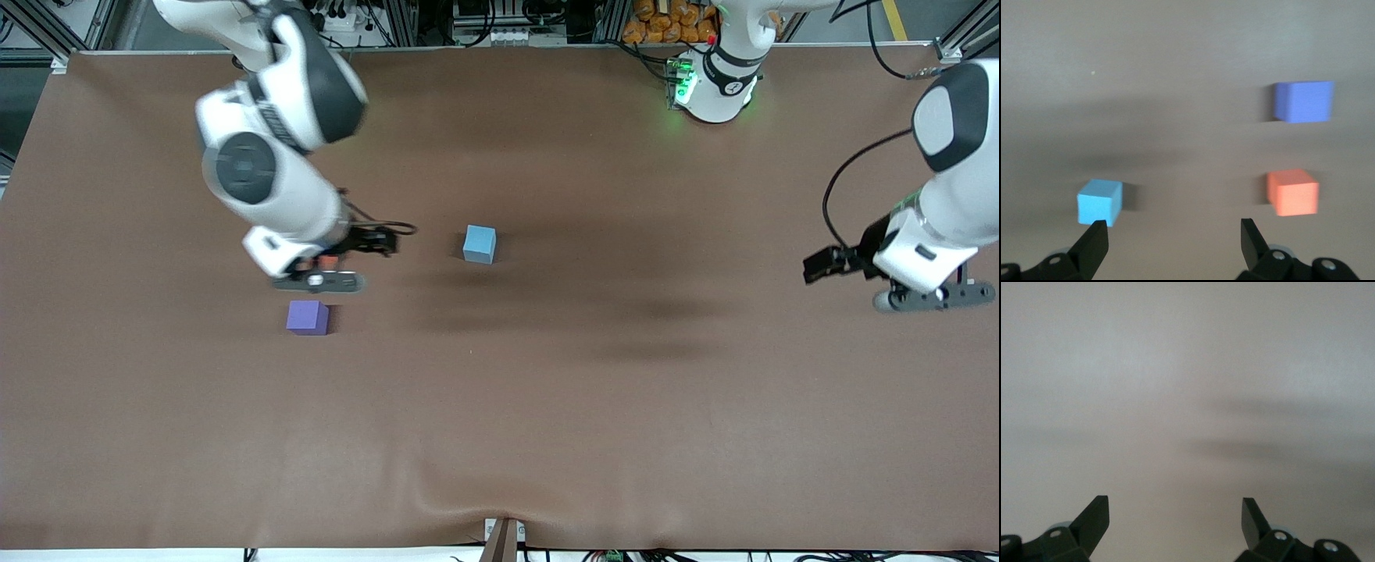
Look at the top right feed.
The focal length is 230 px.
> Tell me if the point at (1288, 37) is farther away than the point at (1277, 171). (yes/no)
No
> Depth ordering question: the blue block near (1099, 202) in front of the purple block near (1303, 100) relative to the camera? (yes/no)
No
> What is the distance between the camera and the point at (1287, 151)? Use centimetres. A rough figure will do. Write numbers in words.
Forty-two centimetres
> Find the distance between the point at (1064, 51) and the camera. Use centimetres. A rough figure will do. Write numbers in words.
Thirty-seven centimetres
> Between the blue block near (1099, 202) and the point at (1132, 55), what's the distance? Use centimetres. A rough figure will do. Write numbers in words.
Twenty-six centimetres
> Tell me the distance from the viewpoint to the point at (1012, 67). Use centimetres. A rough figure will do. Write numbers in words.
Thirty-eight centimetres
